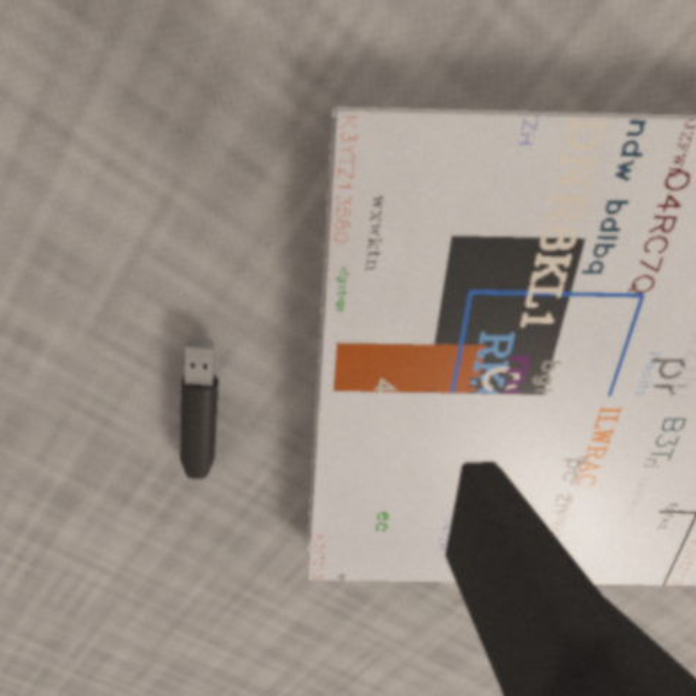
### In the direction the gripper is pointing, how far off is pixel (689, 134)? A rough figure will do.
Roughly 2 inches ahead of the tips.

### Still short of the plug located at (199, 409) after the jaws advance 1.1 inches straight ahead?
yes

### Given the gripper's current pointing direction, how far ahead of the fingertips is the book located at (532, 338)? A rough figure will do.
It's 2 inches.

